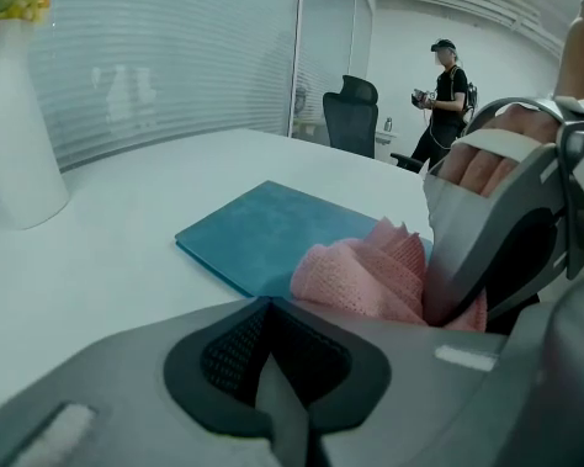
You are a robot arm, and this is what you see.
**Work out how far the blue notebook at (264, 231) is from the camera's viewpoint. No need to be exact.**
18 centimeters

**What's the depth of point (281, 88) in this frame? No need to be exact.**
74 centimeters

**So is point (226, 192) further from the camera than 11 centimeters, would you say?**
Yes

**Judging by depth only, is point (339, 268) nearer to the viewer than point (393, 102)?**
Yes

